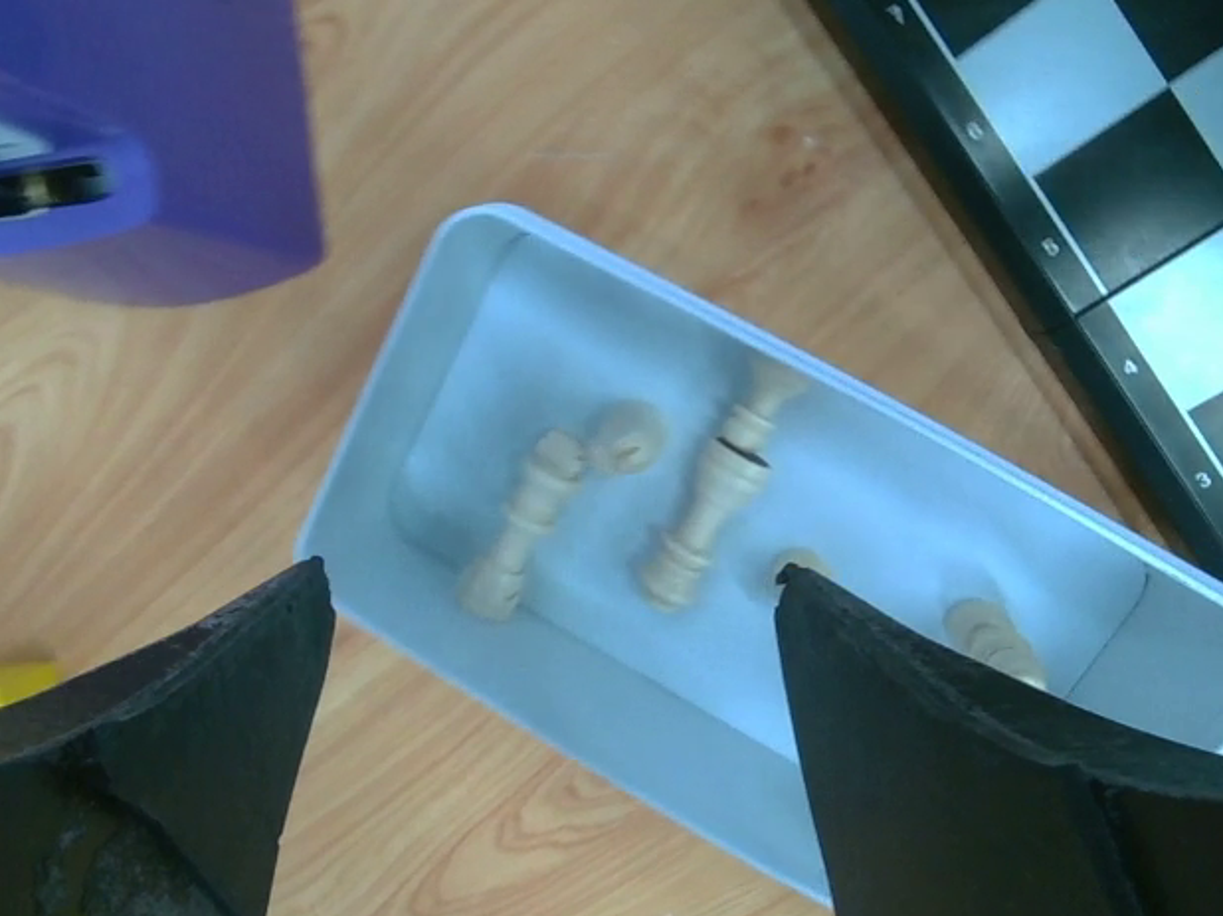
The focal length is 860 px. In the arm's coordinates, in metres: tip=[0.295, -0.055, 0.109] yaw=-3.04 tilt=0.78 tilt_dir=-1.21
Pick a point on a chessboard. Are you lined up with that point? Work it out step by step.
Chessboard: at (1142, 137)
Going straight down, the gripper lands at: (635, 501)
Offset right in the image ≈ 0.113 m
Offset up in the image ≈ 0.089 m
Image right, in the arm's axes = (cos(yaw), sin(yaw)) = (cos(-3.04), sin(-3.04)) = (-0.995, -0.101)
Image up, in the arm's axes = (-sin(yaw), cos(yaw)) = (0.101, -0.995)
Move = offset right × image right + offset up × image up = 0.113 × (-0.995, -0.101) + 0.089 × (0.101, -0.995) = (-0.103, -0.100) m
New position = tip + move = (0.295, -0.055) + (-0.103, -0.100) = (0.192, -0.155) m
Length of the move = √((-0.103)² + (-0.100)²) = 0.144 m
Lined up (within 0.02 m)? 0.144 ≥ 0.02, so no
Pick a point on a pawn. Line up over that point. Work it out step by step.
Pawn: at (980, 628)
Going straight down, the gripper lands at: (635, 501)
Offset right in the image ≈ 0.090 m
Offset up in the image ≈ -0.027 m
Image right, in the arm's axes = (cos(yaw), sin(yaw)) = (cos(-3.04), sin(-3.04)) = (-0.995, -0.101)
Image up, in the arm's axes = (-sin(yaw), cos(yaw)) = (0.101, -0.995)
Move = offset right × image right + offset up × image up = 0.090 × (-0.995, -0.101) + (-0.027) × (0.101, -0.995) = (-0.092, 0.018) m
New position = tip + move = (0.295, -0.055) + (-0.092, 0.018) = (0.203, -0.037) m
Length of the move = √((-0.092)² + 0.018²) = 0.094 m
Lined up already (within 0.02 m)? 0.094 ≥ 0.02, so no
